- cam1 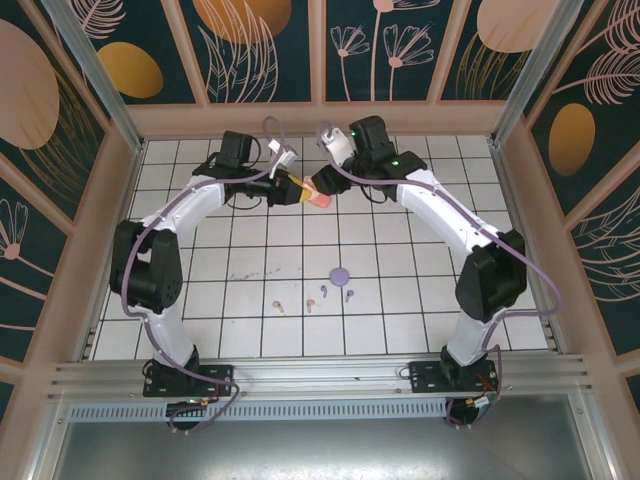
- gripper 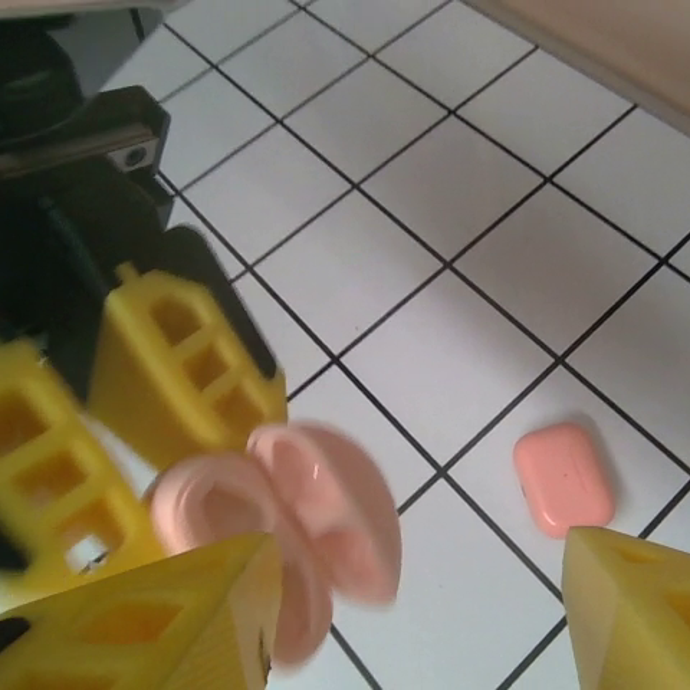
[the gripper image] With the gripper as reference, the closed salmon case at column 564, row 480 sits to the right.
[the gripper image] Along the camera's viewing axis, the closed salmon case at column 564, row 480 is 11.8 in out.
